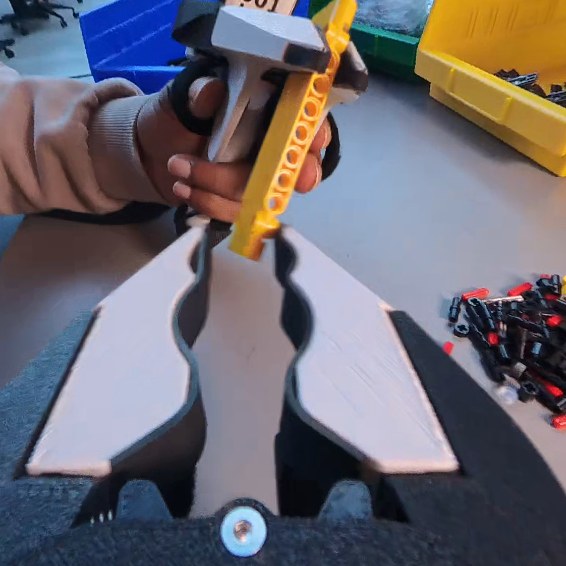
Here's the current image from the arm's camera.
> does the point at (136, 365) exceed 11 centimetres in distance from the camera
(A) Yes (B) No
B
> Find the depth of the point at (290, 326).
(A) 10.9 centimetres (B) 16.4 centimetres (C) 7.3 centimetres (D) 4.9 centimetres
A
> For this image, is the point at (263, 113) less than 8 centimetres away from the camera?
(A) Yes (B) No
B
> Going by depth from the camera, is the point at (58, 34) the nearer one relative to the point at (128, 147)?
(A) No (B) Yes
A
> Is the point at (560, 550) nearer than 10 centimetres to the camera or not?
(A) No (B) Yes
B
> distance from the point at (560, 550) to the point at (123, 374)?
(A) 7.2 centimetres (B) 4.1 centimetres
A
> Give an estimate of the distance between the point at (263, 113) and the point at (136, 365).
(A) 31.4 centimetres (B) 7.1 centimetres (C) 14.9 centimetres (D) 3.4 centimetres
C
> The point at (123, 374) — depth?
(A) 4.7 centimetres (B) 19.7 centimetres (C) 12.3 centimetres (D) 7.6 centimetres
D
